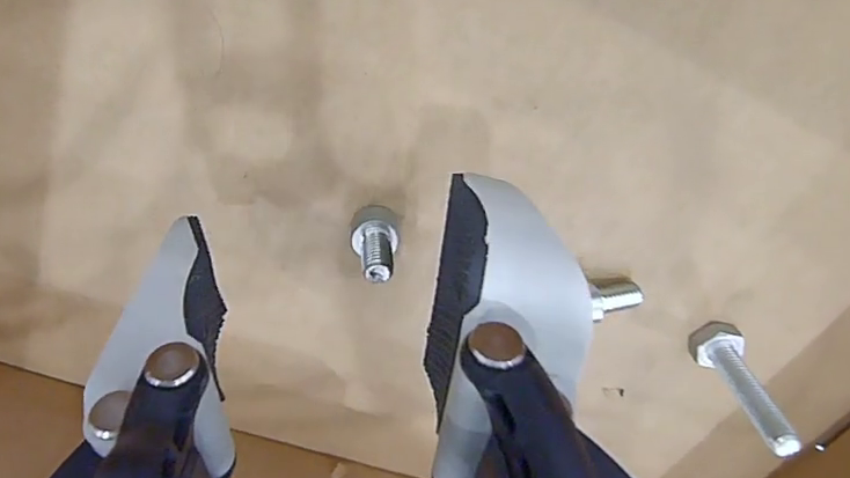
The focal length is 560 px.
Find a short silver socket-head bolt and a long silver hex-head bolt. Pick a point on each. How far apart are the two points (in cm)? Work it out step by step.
Short silver socket-head bolt: at (374, 244), depth ≈ 13.8 cm
Long silver hex-head bolt: at (746, 389), depth ≈ 14.7 cm
Offset across the image ≈ 11.1 cm
Depth offset = 14.7 - 13.8 = 0.9 cm
Straight-line distance = sqrt(offset across the image^2 + depth offset^2) = sqrt(11.1^2 + 0.9^2) = 11.1 cm
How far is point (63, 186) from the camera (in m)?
0.14
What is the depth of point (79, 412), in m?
0.17
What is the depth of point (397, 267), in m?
0.15
